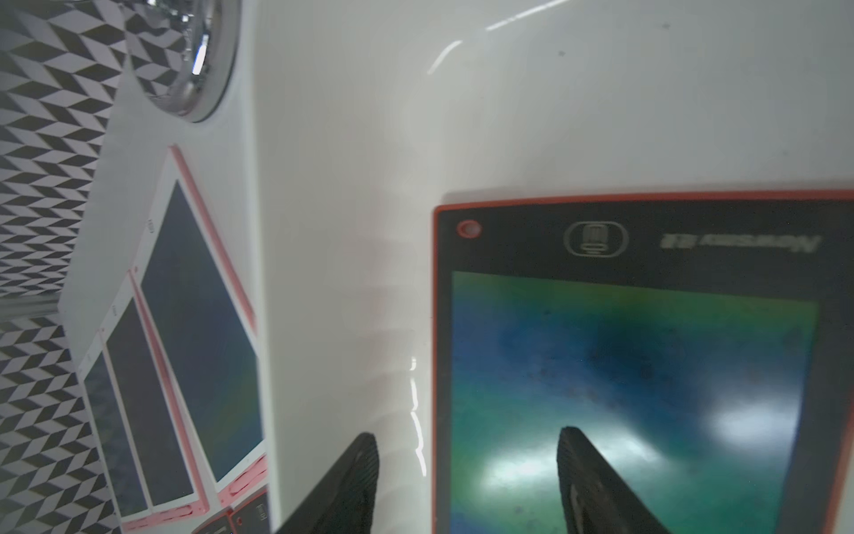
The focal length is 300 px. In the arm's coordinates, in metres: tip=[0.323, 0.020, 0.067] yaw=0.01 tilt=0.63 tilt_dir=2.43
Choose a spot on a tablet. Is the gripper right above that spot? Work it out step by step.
Tablet: pixel (194, 301)
Going straight down, the gripper lands at: (489, 385)
Error right in the image: about -0.277 m
Error up in the image: about 0.014 m
Image right, in the arm's axes = (cos(yaw), sin(yaw)) = (cos(0.01), sin(0.01)) = (1.000, 0.010)
Image up, in the arm's axes = (-sin(yaw), cos(yaw)) = (-0.010, 1.000)
Move = error right * image right + error up * image up = -0.277 * (1.000, 0.010) + 0.014 * (-0.010, 1.000) = (-0.277, 0.011) m
Goal = tip + move = (0.323, 0.020) + (-0.277, 0.011) = (0.046, 0.031) m
Length of the move = sqrt((-0.277)^2 + 0.011^2) = 0.277 m
Lined up (within 0.02 m)? 0.277 >= 0.02, so no
